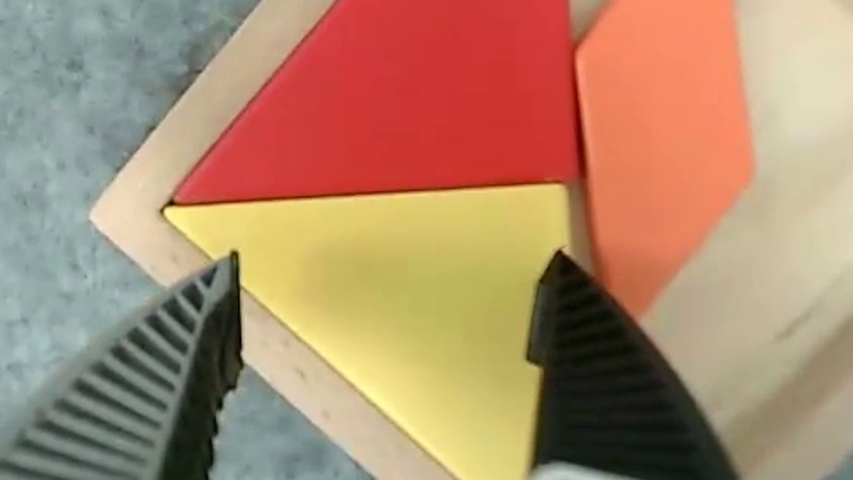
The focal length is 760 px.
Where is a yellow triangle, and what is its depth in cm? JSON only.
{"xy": [407, 288], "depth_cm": 12.8}
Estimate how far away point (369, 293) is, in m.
0.129
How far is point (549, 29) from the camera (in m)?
0.122
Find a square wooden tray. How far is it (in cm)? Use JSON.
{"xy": [760, 323], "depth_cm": 13.0}
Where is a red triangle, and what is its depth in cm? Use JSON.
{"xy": [431, 81], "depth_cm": 12.4}
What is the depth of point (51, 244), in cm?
14.5
